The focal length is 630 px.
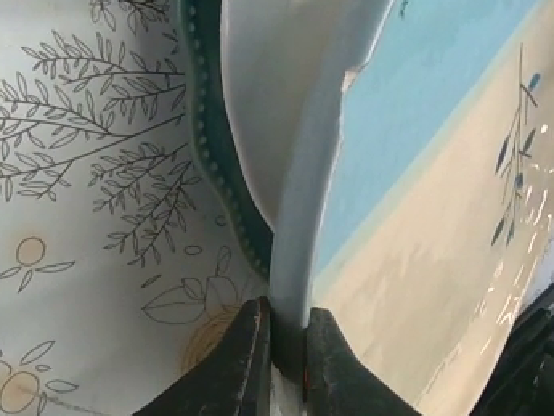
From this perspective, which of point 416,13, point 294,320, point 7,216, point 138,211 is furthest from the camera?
point 138,211

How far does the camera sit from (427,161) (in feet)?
0.571

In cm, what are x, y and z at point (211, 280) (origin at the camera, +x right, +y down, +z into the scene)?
(-2.3, 2.6, 22.7)

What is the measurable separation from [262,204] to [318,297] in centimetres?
5.1

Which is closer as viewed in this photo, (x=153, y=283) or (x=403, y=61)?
(x=403, y=61)

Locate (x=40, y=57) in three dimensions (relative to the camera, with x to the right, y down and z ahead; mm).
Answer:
(-64, -41, 174)

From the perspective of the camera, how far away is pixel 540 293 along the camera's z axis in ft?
1.451

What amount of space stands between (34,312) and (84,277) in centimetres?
1.8

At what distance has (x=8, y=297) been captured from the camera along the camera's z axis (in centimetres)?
17.6

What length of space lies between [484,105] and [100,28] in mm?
116

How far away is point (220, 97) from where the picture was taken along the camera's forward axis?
0.184m

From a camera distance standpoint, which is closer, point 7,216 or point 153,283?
point 7,216

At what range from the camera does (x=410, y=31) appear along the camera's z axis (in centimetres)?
15.1

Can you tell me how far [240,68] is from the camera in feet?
0.609

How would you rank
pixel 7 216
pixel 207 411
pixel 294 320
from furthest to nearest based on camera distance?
pixel 7 216
pixel 294 320
pixel 207 411

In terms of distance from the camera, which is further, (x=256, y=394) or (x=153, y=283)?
(x=153, y=283)

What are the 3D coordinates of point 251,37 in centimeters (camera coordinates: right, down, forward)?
(-0.7, -4.9, 18.7)

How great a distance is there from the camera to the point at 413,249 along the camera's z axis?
0.594 ft

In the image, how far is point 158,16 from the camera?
0.645ft

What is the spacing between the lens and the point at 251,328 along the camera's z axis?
12.3cm

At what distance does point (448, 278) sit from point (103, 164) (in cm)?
11.7

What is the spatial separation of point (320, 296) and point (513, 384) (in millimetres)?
326

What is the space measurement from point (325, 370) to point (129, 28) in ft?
0.428
